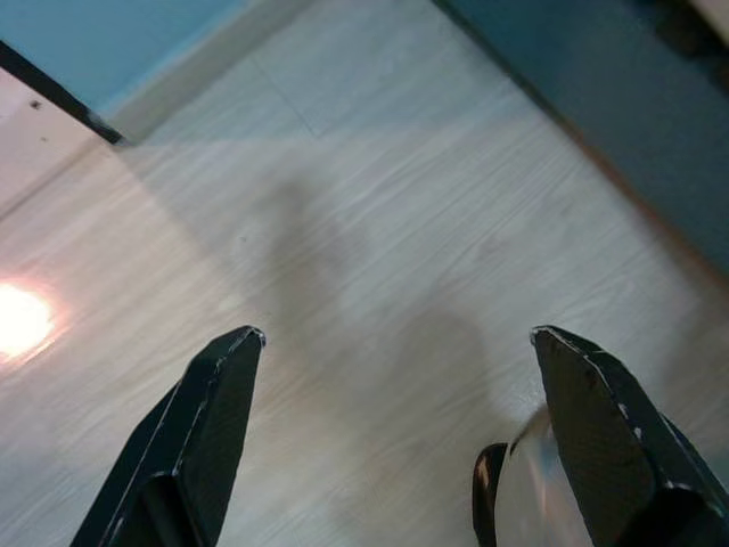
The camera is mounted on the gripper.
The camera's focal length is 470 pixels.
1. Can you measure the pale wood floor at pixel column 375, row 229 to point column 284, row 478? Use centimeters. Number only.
31.9
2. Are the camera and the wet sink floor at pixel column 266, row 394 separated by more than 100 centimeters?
no wet sink floor in view
